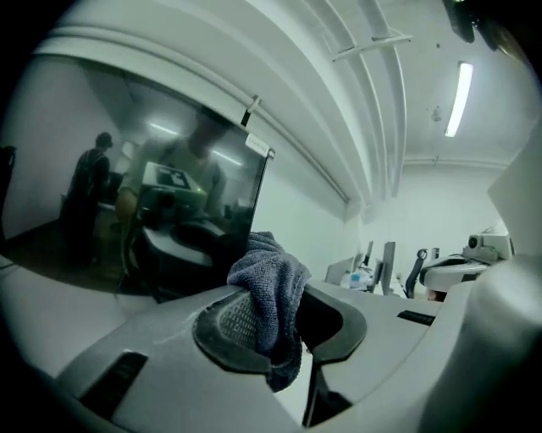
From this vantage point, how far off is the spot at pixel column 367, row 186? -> 1626 millimeters
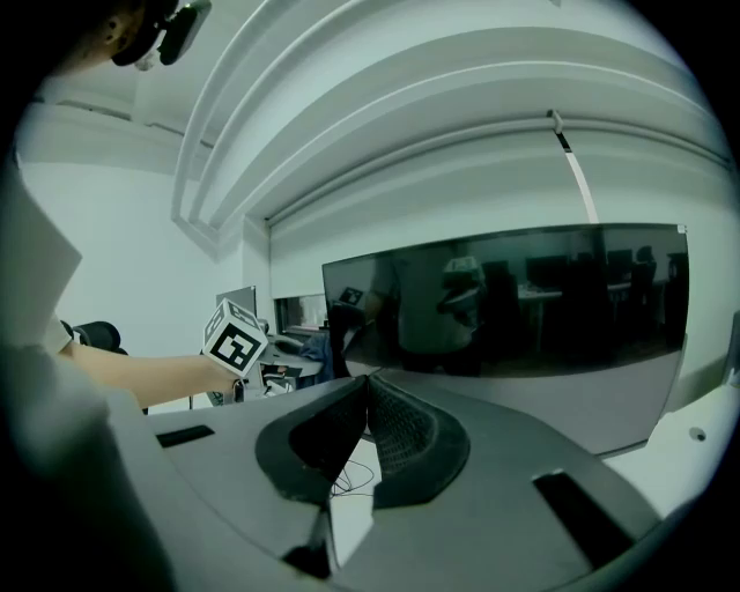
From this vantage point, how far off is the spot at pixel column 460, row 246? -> 198 millimeters
